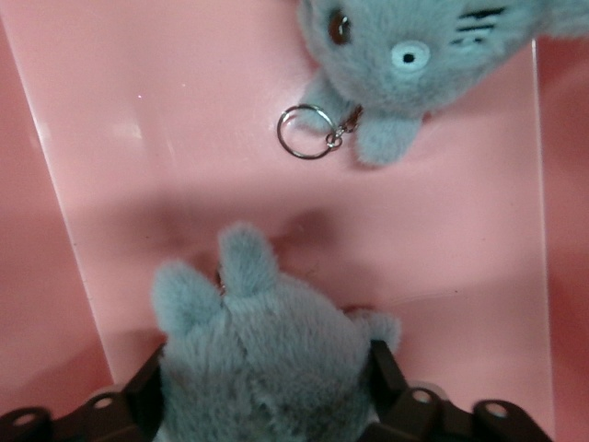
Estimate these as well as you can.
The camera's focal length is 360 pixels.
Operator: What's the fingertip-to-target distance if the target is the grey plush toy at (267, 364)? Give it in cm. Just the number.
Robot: 5.7
